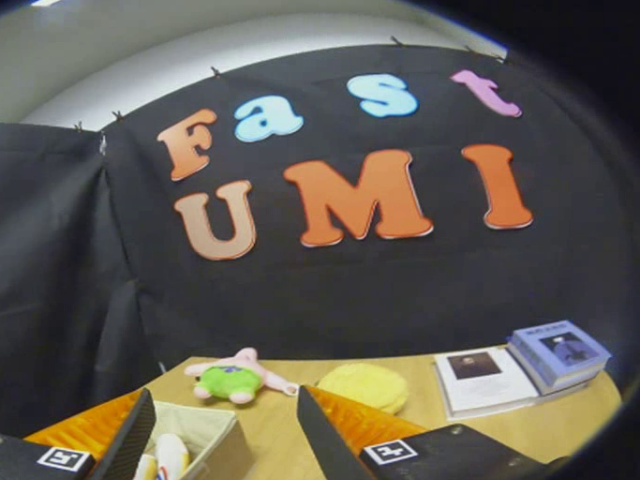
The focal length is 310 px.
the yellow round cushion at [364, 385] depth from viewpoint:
40 cm
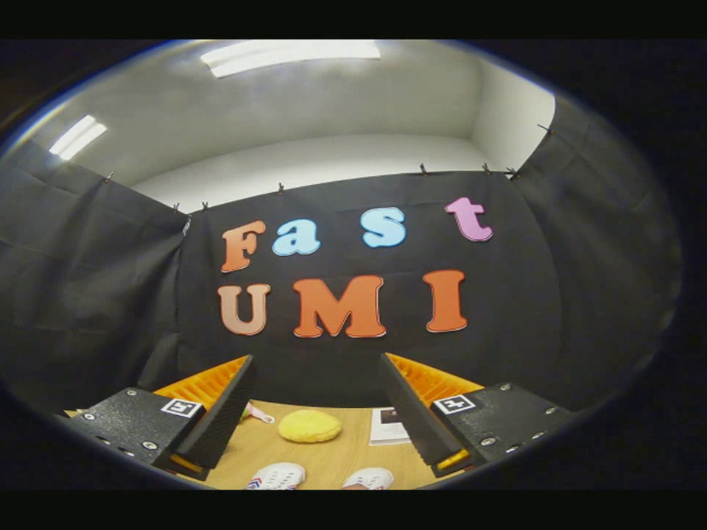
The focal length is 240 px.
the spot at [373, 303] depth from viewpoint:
85 cm
